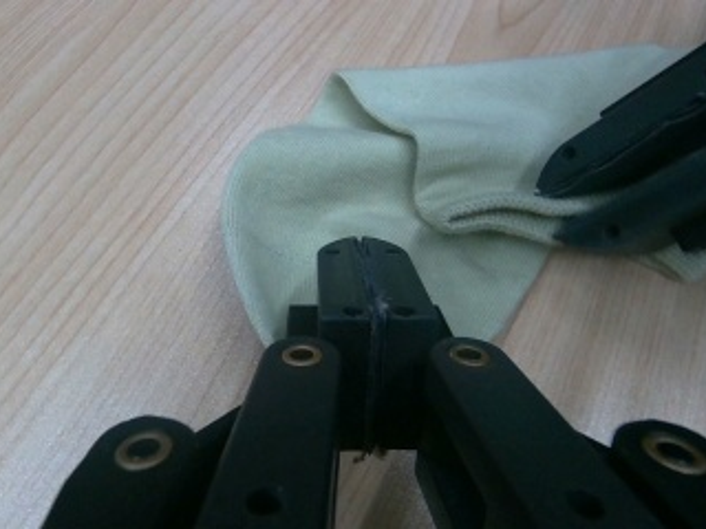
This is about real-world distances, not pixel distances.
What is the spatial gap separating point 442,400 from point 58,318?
0.097m

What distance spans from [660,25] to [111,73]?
17.7 cm

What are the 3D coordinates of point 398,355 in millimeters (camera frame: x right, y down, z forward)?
(7, 14, 75)

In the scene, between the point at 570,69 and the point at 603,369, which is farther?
the point at 570,69

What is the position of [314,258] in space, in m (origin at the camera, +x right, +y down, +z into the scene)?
(-0.008, -0.001, 0.103)

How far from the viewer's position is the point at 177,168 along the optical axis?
0.134 m

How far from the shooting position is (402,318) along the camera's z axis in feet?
0.244

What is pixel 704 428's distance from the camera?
4.05 inches

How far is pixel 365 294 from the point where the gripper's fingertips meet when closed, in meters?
0.033

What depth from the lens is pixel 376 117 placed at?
0.379 ft

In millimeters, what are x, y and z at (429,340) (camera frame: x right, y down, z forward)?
(12, 12, 75)

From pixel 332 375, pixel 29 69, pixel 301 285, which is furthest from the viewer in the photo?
pixel 29 69

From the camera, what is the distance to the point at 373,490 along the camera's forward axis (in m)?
0.096

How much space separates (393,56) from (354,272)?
9.6cm

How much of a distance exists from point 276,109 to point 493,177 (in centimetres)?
6.9

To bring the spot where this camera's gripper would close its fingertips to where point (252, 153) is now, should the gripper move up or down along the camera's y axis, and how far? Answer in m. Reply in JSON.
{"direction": "up", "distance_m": 0.032}

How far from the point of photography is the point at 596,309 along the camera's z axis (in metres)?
0.115

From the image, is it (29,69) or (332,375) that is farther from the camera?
(29,69)

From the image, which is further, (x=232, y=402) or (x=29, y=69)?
(x=29, y=69)

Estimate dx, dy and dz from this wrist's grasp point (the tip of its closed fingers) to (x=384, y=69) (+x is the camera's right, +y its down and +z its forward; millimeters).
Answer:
(8, -59, 14)

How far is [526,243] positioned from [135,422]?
9.0cm

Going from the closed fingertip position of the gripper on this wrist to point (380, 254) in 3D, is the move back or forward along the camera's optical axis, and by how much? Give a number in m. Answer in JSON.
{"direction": "back", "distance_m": 0.019}

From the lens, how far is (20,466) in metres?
0.097

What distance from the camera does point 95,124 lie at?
0.142 meters

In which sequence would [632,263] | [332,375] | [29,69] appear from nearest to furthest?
[332,375]
[632,263]
[29,69]

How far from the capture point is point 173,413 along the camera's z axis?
0.103 meters
